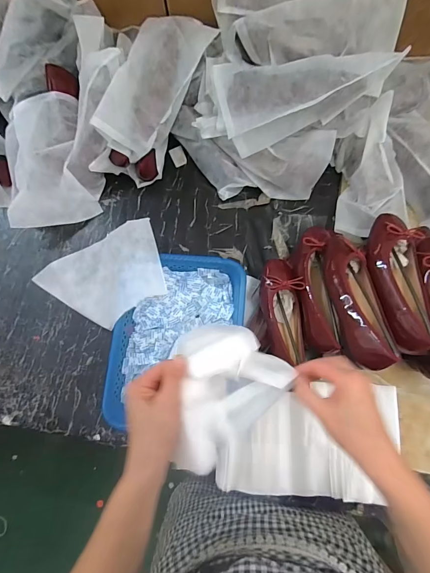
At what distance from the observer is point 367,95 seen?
1.959 feet

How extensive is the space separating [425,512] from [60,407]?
63.7 centimetres

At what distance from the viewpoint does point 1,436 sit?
4.476 ft

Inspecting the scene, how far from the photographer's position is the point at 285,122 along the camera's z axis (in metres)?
0.610

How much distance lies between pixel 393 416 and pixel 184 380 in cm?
41.6

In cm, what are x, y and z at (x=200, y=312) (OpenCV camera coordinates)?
(-3.1, 5.6, 67.3)

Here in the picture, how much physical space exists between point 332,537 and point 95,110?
83.0 cm

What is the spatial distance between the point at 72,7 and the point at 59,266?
0.509m

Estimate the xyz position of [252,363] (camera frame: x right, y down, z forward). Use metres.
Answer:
(0.043, 0.089, 0.366)

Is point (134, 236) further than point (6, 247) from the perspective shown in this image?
No

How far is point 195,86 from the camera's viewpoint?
74.0 centimetres

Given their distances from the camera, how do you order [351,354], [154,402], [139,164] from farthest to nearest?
[139,164] > [351,354] > [154,402]

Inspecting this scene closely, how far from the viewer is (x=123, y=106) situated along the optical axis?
643 mm

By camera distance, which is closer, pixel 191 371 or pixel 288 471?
pixel 191 371

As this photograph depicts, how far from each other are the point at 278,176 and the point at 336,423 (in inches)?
19.97

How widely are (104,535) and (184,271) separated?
1.469 feet

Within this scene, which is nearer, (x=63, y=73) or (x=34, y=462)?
(x=63, y=73)

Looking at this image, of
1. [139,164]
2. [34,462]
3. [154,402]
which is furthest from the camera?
[34,462]

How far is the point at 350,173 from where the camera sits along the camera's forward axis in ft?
2.244

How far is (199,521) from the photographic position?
1.704ft

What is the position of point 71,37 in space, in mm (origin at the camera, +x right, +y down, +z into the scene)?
(-300, -518, 704)

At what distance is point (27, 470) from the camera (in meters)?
1.353

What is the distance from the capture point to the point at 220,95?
0.644 meters
